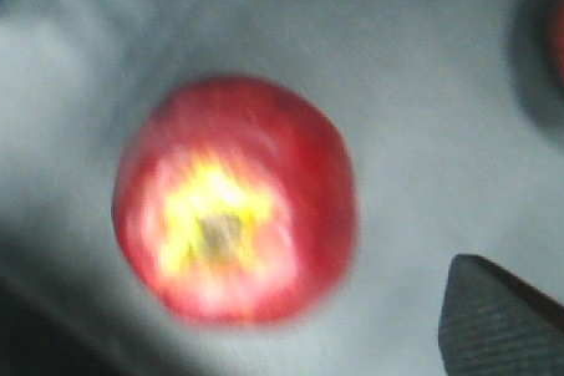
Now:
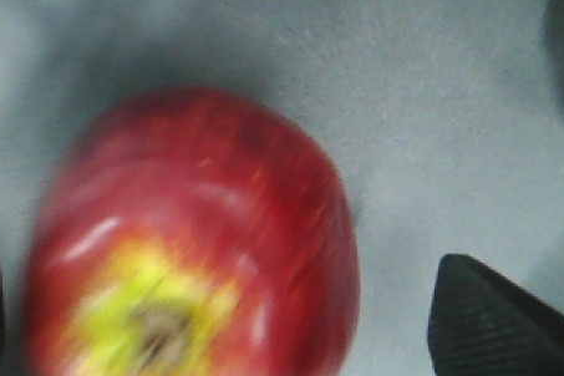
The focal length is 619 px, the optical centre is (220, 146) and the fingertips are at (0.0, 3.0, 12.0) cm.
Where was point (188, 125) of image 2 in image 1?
[238, 95]
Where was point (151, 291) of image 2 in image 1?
[212, 202]
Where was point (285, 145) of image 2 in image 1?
[307, 114]
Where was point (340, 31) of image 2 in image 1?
[349, 42]
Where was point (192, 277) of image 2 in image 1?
[242, 190]
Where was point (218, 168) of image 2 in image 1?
[261, 122]
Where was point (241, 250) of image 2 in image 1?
[276, 172]
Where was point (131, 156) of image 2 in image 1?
[197, 114]
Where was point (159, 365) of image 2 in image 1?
[217, 251]
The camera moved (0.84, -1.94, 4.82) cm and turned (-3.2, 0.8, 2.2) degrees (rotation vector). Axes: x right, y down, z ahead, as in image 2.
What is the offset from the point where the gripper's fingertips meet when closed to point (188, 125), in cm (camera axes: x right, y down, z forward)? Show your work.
In image 1: (238, 95)
Lens distortion: small
Without the rotation = (238, 95) rotated by (3.2, -0.8, -2.2) degrees = (227, 60)
Parallax in y = 60 - 125 = -65 px
Pixels from centre = 60 - 146 = -86 px
Depth = (focal length × move down - pixels from centre × move ahead) / parallax = (619 × (-1.94) - (-86) × 4.82) / (-65) = (-1200.86 - (-414.52)) / (-65) = -786.34 / (-65) = 12.1 cm
Right of the camera = (x - centre x) × depth / focal length = (188 - 220) × 12.1 / 619 = -0.6 cm
Down from the camera = (y - centre y) × depth / focal length = (125 - 146) × 12.1 / 619 = -0.4 cm
From the fingertips = (right, down, depth) - fingertips = (-0.6, -0.4, 12.1) - (0.0, 3.0, 12.0) = (-0.6, -3.4, 0.1) cm
Is that point where the fingertips would close? no
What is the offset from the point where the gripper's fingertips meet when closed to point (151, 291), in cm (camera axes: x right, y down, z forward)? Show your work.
In image 1: (212, 202)
Lens distortion: small
Without the rotation = (212, 202) rotated by (3.2, -0.8, -2.2) degrees = (205, 168)
Parallax in y = 168 - 291 = -123 px
Pixels from centre = 168 - 146 = 22 px
Depth = (focal length × move down - pixels from centre × move ahead) / parallax = (619 × (-1.94) - 22 × 4.82) / (-123) = (-1200.86 - 106.04) / (-123) = -1306.9 / (-123) = 10.6 cm
Right of the camera = (x - centre x) × depth / focal length = (151 - 220) × 10.6 / 619 = -1.2 cm
Down from the camera = (y - centre y) × depth / focal length = (291 - 146) × 10.6 / 619 = 2.5 cm
From the fingertips = (right, down, depth) - fingertips = (-1.2, 2.5, 10.6) - (0.0, 3.0, 12.0) = (-1.2, -0.5, -1.4) cm
Is that point where the fingertips would close? yes
